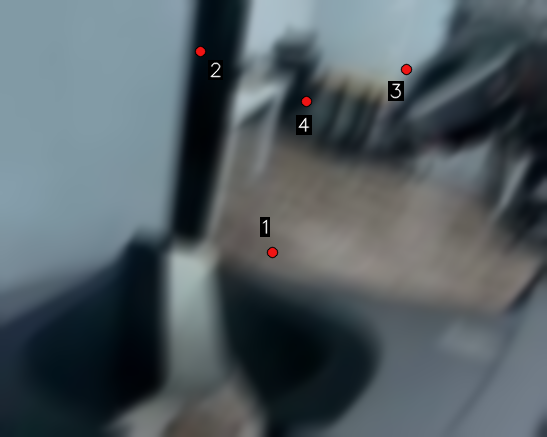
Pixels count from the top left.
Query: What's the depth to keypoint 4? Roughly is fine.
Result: 2.9 m
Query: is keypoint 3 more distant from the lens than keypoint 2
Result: Yes
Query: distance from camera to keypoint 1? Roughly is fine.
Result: 1.6 m
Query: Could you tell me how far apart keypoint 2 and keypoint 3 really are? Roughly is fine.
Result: 3.5 m
